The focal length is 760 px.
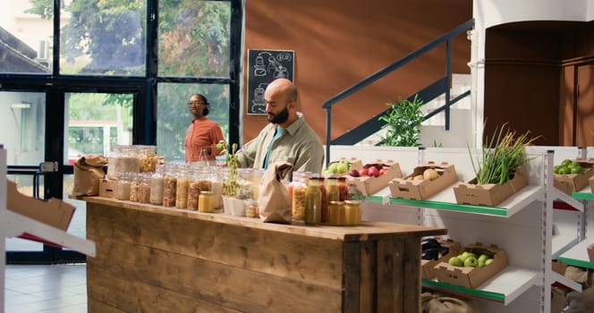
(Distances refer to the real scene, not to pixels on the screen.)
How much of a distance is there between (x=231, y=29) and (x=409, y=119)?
8.68ft

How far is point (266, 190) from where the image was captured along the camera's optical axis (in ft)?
11.5

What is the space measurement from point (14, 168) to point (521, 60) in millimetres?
5986

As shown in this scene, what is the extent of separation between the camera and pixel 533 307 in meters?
4.33

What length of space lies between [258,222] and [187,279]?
899 millimetres

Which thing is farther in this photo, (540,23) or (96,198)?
(540,23)

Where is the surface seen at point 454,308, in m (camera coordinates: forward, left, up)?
(4.29, -0.90, -0.86)

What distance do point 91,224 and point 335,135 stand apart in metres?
4.35

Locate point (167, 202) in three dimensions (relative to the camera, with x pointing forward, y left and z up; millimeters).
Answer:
(4262, 729, -260)

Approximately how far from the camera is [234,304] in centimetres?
388

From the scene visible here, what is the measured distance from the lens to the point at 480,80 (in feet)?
27.5

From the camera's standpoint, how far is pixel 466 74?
9180mm

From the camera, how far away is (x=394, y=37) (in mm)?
9133

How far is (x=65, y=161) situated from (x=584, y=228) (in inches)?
242

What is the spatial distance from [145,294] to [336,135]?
4.81m

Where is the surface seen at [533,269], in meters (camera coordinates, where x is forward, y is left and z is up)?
(4.30, -1.35, -0.64)

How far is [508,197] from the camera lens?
165 inches

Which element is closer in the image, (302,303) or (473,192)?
(302,303)

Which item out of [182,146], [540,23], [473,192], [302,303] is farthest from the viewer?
[182,146]

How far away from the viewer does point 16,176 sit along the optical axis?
8953 millimetres

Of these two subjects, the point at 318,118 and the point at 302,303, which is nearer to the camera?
the point at 302,303

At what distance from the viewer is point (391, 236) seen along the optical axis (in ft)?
11.0

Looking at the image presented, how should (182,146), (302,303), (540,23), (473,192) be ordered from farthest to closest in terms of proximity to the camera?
1. (182,146)
2. (540,23)
3. (473,192)
4. (302,303)
